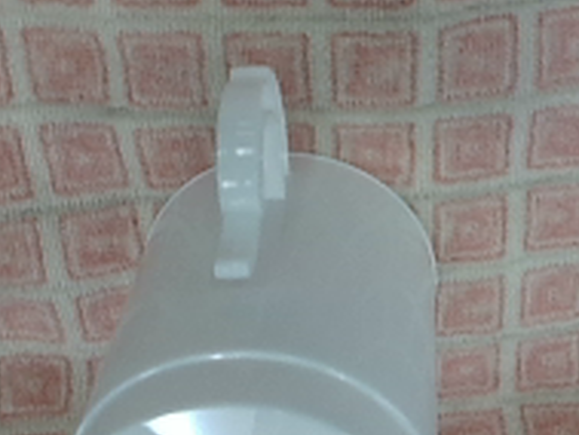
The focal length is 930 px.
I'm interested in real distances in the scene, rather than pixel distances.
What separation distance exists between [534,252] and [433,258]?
0.025 meters

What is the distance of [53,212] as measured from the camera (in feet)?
0.731

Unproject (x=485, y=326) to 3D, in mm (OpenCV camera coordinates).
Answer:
(50, 28, 236)

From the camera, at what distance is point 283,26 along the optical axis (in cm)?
19.4

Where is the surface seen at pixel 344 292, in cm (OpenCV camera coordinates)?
(1.0, 1.4, 17.6)

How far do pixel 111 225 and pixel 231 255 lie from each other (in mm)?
71

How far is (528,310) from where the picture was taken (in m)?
0.235

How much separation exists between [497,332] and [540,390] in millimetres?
24

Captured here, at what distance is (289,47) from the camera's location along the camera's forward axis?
0.641ft

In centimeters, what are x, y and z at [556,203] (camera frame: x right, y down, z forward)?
(6.4, -0.3, 22.0)

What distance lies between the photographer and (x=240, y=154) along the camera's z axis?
0.556ft

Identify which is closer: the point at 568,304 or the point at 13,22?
the point at 13,22

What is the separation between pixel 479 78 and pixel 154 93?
7.0 cm

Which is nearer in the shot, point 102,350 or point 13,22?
point 13,22

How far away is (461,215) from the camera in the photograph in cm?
21.9

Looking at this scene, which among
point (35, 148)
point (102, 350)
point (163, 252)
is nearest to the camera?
point (163, 252)

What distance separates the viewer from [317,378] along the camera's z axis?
0.153 metres

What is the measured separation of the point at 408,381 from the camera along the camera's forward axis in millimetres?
168

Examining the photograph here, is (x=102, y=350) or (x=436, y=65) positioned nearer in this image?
(x=436, y=65)

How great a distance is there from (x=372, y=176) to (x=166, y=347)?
0.243 feet

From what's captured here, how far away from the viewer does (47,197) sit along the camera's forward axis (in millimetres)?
222

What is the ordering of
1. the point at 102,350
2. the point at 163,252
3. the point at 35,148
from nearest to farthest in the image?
the point at 163,252, the point at 35,148, the point at 102,350

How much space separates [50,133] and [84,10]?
0.031 m
